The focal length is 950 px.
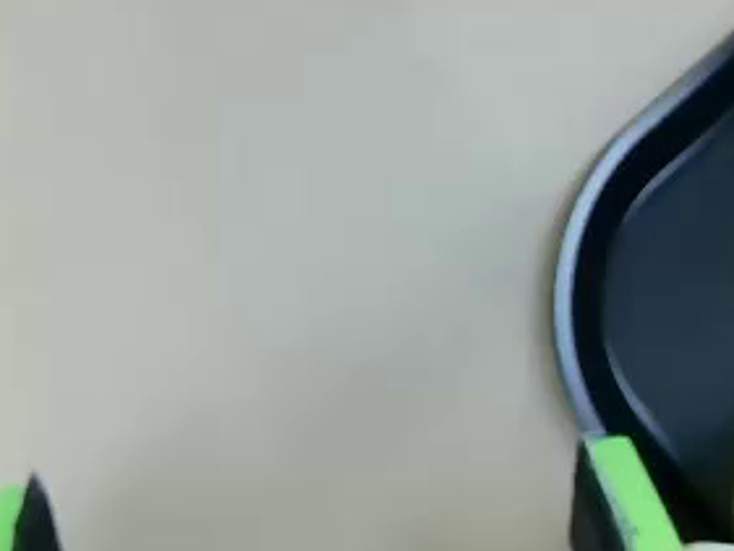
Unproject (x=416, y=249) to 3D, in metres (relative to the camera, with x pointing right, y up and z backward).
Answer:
(0.013, 0.007, -0.245)

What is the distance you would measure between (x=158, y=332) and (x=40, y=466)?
0.051 metres

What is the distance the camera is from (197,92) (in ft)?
0.825

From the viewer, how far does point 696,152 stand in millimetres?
239

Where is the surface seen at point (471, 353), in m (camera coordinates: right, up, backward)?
(0.027, -0.020, -0.243)

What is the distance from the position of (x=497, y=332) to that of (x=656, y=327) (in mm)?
41

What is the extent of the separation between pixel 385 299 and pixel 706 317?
8.4 cm

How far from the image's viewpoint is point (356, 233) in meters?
0.246

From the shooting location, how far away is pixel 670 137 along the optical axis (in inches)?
9.26

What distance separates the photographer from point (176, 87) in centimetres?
25.2

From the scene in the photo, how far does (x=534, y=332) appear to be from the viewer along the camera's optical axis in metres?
0.242

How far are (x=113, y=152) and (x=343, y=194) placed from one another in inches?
2.53

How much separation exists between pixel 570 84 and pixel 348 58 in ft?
0.196

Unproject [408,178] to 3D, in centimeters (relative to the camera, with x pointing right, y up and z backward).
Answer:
(1.1, 2.5, -24.6)

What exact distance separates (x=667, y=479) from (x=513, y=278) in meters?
0.067

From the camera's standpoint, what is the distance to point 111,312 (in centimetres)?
24.9

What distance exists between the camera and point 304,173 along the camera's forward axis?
24.8 centimetres

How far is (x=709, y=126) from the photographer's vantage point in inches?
9.41
